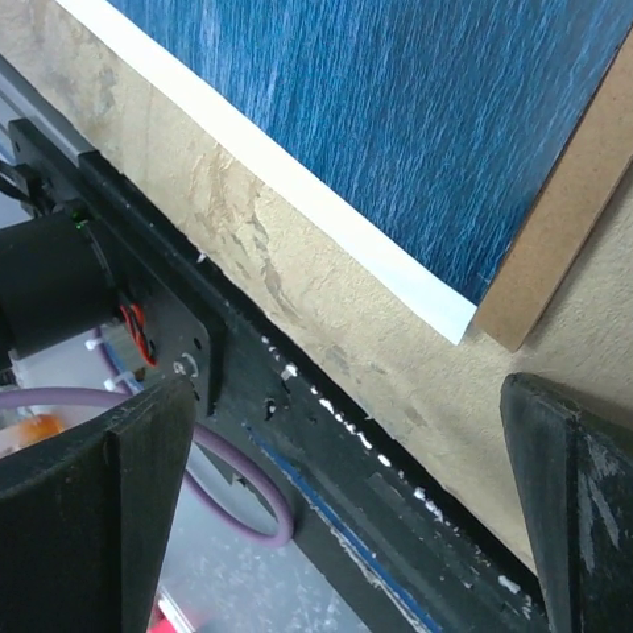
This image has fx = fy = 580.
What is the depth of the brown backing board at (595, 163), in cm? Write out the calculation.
True size ≈ 1.2 cm
Edges: (567, 147), (620, 177)
Apparent size = √((620 − 567)² + (177 − 147)²) = 61 px
Distance from the camera = focal length × true size ÷ apparent size = 580 × 1.2 ÷ 61 = 11.4 cm
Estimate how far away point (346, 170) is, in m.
0.16
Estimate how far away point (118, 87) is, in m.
0.24
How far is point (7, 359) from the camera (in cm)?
25.1
